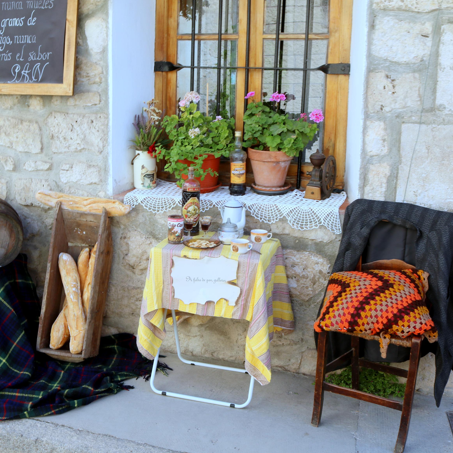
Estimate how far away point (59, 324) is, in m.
3.404
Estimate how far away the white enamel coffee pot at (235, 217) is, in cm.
309.2
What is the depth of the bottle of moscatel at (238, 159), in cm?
334.8
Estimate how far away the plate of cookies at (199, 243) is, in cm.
295.1
